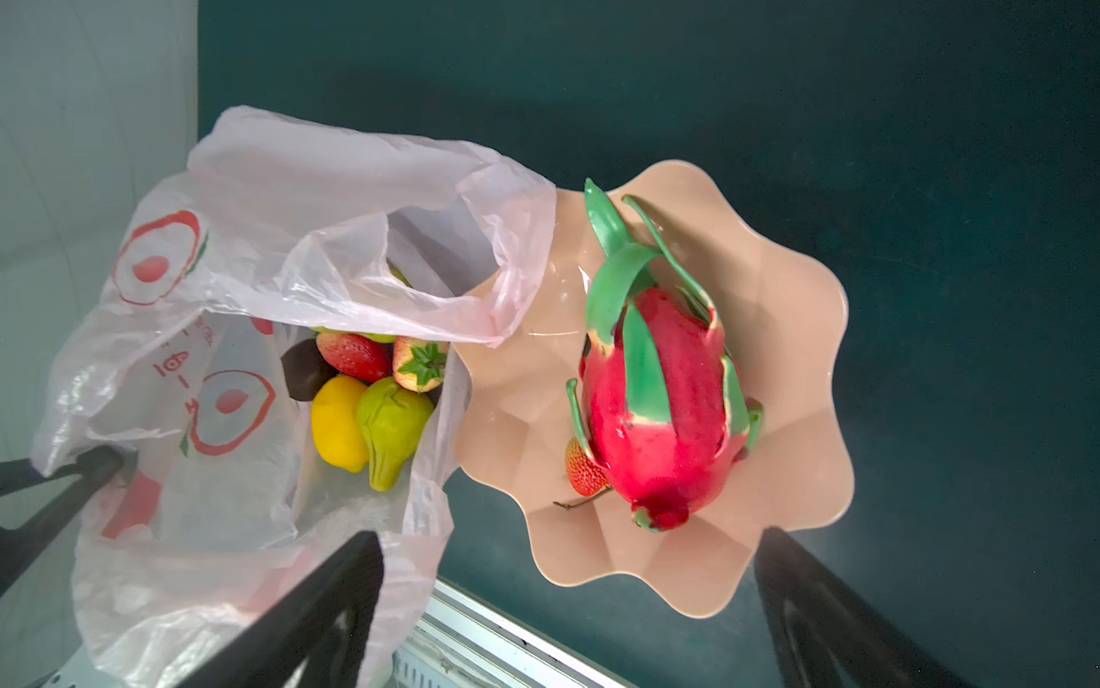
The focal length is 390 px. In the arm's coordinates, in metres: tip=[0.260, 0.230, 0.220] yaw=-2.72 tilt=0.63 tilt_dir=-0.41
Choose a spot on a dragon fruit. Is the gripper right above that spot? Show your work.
Dragon fruit: pixel (666, 423)
Going straight down, the gripper lands at: (642, 448)
Offset right in the picture ≈ 0.011 m
Offset up in the picture ≈ 0.012 m
Picture right, in the arm's axes = (cos(yaw), sin(yaw)) = (cos(-2.72), sin(-2.72)) = (-0.912, -0.409)
Picture up, in the arm's axes = (-sin(yaw), cos(yaw)) = (0.409, -0.912)
Move = offset right × picture right + offset up × picture up = 0.011 × (-0.912, -0.409) + 0.012 × (0.409, -0.912) = (-0.005, -0.015) m
Target = tip + move = (0.260, 0.230) + (-0.005, -0.015) = (0.255, 0.215) m
Length of the move = √((-0.005)² + (-0.015)²) = 0.016 m
Lined up (within 0.02 m)? 0.016 < 0.02, so yes
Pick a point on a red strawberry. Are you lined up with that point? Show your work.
Red strawberry: pixel (582, 476)
Going straight down, the gripper lands at: (642, 448)
Offset right in the picture ≈ -0.058 m
Offset up in the picture ≈ -0.043 m
Picture right, in the arm's axes = (cos(yaw), sin(yaw)) = (cos(-2.72), sin(-2.72)) = (-0.912, -0.409)
Picture up, in the arm's axes = (-sin(yaw), cos(yaw)) = (0.409, -0.912)
Move = offset right × picture right + offset up × picture up = -0.058 × (-0.912, -0.409) + (-0.043) × (0.409, -0.912) = (0.035, 0.063) m
Target = tip + move = (0.260, 0.230) + (0.035, 0.063) = (0.295, 0.293) m
Length of the move = √(0.035² + 0.063²) = 0.072 m
Lined up (within 0.02 m)? 0.072 ≥ 0.02, so no
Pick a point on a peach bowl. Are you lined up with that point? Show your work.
Peach bowl: pixel (781, 299)
Going straight down, the gripper lands at: (642, 448)
Offset right in the picture ≈ 0.059 m
Offset up in the picture ≈ 0.065 m
Picture right, in the arm's axes = (cos(yaw), sin(yaw)) = (cos(-2.72), sin(-2.72)) = (-0.912, -0.409)
Picture up, in the arm's axes = (-sin(yaw), cos(yaw)) = (0.409, -0.912)
Move = offset right × picture right + offset up × picture up = 0.059 × (-0.912, -0.409) + 0.065 × (0.409, -0.912) = (-0.027, -0.083) m
Target = tip + move = (0.260, 0.230) + (-0.027, -0.083) = (0.233, 0.147) m
Length of the move = √((-0.027)² + (-0.083)²) = 0.087 m
Lined up (within 0.02 m)? 0.087 ≥ 0.02, so no
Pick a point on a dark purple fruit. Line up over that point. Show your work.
Dark purple fruit: pixel (307, 371)
Going straight down, the gripper lands at: (642, 448)
Offset right in the picture ≈ -0.338 m
Offset up in the picture ≈ 0.014 m
Picture right, in the arm's axes = (cos(yaw), sin(yaw)) = (cos(-2.72), sin(-2.72)) = (-0.912, -0.409)
Picture up, in the arm's axes = (-sin(yaw), cos(yaw)) = (0.409, -0.912)
Move = offset right × picture right + offset up × picture up = -0.338 × (-0.912, -0.409) + 0.014 × (0.409, -0.912) = (0.314, 0.125) m
Target = tip + move = (0.260, 0.230) + (0.314, 0.125) = (0.574, 0.355) m
Length of the move = √(0.314² + 0.125²) = 0.338 m
Lined up before the move (within 0.02 m)? 0.338 ≥ 0.02, so no
